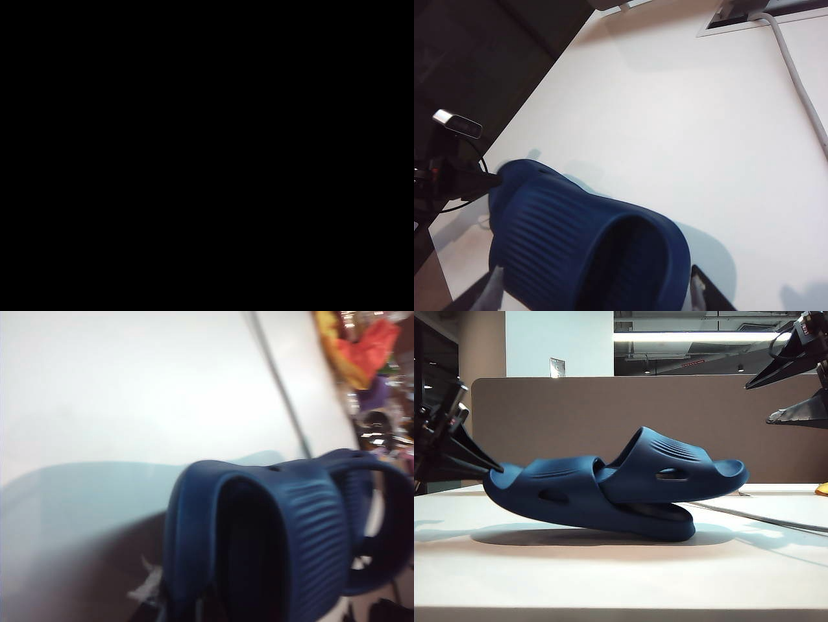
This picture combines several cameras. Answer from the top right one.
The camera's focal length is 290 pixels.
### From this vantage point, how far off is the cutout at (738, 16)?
44.7 cm.

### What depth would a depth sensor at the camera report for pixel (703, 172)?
31.9 cm.

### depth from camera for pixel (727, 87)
37.3 cm.

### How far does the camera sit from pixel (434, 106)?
220.3 cm.

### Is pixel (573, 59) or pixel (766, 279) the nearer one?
Pixel (766, 279).

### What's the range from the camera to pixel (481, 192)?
43.5 cm.

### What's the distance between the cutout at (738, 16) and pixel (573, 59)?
46.0 cm.

